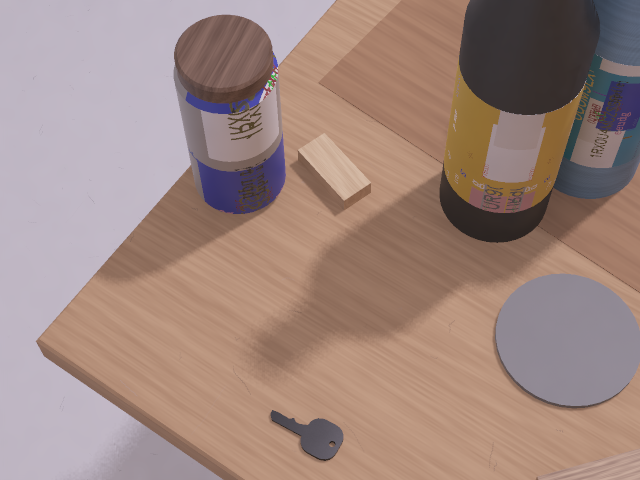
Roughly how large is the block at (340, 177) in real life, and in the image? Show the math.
Actual size: about 5.6 cm
Endpoints: (309, 143), (360, 199)
Size in the image = sqrt((360 - 309)^2 + (199 - 143)^2) = 76 px
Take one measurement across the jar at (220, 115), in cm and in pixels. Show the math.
Actual size: about 6.2 cm
Endpoints: (183, 123), (280, 104)
Size in the image = sqrt((280 - 183)^2 + (123 - 104)^2) = 99 px
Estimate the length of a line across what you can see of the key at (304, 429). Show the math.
Actual size: about 4.9 cm
Endpoints: (272, 411), (338, 449)
Size in the image = sqrt((338 - 272)^2 + (449 - 411)^2) = 76 px
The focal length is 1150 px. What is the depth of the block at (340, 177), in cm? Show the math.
Distance from the camera = focal length * actual size / size in the image = 1150 * 5.6 / 76 = 84.7 cm
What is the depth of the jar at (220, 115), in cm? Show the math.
Distance from the camera = focal length * actual size / size in the image = 1150 * 6.2 / 99 = 72.0 cm
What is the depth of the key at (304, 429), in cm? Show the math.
Distance from the camera = focal length * actual size / size in the image = 1150 * 4.9 / 76 = 74.1 cm
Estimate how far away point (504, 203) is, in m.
0.745
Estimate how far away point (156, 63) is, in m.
1.995
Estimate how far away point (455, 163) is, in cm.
74.2
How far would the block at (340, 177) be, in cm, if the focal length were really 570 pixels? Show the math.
Distance from the camera = focal length * actual size / size in the image = 570 * 5.6 / 76 = 42.0 cm
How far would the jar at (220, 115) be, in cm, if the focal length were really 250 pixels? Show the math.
Distance from the camera = focal length * actual size / size in the image = 250 * 6.2 / 99 = 15.7 cm
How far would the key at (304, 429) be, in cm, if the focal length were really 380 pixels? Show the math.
Distance from the camera = focal length * actual size / size in the image = 380 * 4.9 / 76 = 24.5 cm
